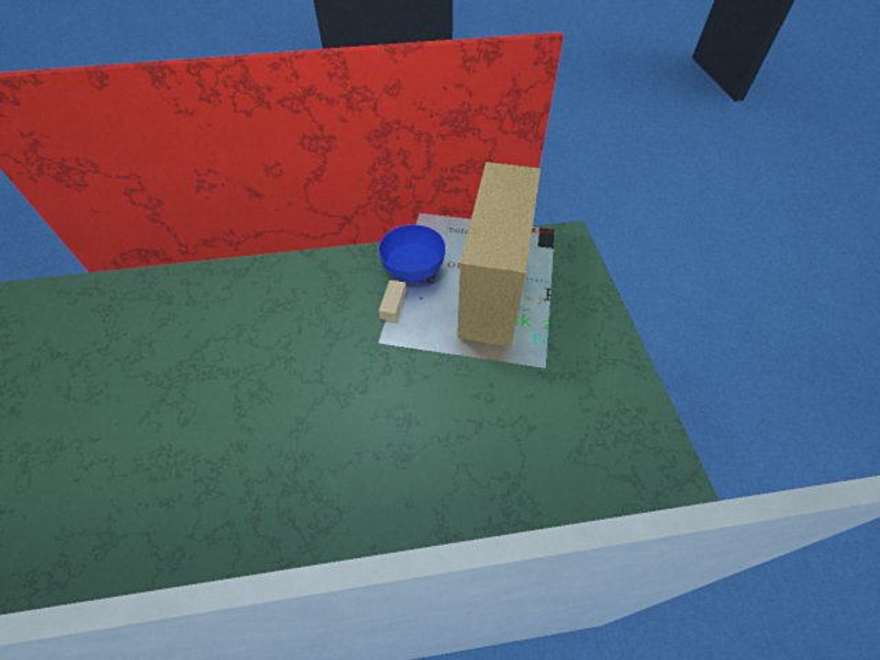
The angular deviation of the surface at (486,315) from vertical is 0°.
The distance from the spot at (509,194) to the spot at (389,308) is 28.9 centimeters.
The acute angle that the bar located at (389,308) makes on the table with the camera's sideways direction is 79°.
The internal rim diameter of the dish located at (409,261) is 12.8 centimeters.
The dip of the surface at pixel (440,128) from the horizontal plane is 90°.
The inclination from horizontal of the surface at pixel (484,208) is 0°.
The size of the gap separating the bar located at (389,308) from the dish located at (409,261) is 1.3 centimeters.
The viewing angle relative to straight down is 36°.
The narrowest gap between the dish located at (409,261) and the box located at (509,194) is 5.7 centimeters.
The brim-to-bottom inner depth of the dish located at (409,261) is 4.0 centimeters.
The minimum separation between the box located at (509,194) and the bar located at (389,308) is 11.7 centimeters.
